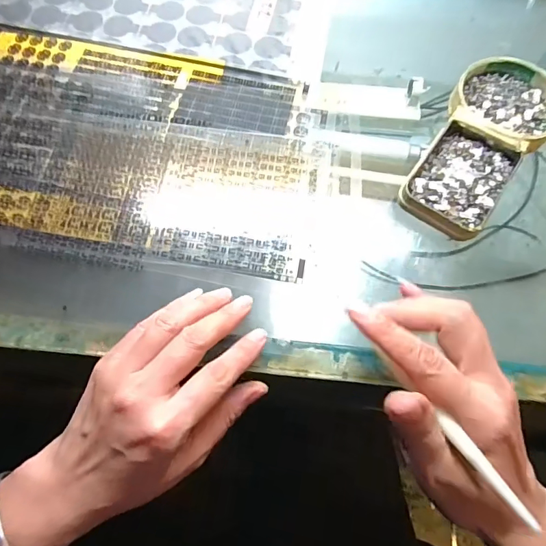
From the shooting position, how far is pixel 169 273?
301mm

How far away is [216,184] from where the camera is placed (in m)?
0.325

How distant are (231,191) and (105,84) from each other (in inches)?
6.17

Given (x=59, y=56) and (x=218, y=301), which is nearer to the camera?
(x=218, y=301)

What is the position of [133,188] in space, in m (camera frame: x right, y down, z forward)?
(-0.107, -0.065, 0.321)

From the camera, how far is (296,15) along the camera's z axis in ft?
1.314

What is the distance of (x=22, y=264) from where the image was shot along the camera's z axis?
300 millimetres

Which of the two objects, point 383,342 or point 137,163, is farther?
point 137,163

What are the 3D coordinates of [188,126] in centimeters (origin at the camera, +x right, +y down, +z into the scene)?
(-7.0, -12.1, 34.4)

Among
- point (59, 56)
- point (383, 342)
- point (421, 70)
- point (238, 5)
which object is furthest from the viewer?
point (421, 70)

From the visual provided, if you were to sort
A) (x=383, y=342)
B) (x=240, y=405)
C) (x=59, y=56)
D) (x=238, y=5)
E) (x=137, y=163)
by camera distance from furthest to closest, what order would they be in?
(x=238, y=5), (x=59, y=56), (x=137, y=163), (x=240, y=405), (x=383, y=342)

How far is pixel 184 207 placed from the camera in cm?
31.6

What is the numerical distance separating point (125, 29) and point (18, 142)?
149mm

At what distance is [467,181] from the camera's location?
1.093 ft

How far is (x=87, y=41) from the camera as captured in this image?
37.5 cm

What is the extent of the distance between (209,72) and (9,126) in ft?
0.565

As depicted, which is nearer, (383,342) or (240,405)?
(383,342)

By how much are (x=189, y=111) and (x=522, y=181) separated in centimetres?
42.0

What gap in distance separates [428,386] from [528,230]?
40.1 centimetres

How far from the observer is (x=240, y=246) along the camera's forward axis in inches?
12.10

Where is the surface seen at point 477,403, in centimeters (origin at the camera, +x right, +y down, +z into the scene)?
(9.5, 5.9, 22.1)

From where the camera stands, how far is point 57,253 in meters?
0.302

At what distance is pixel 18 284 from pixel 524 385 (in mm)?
340
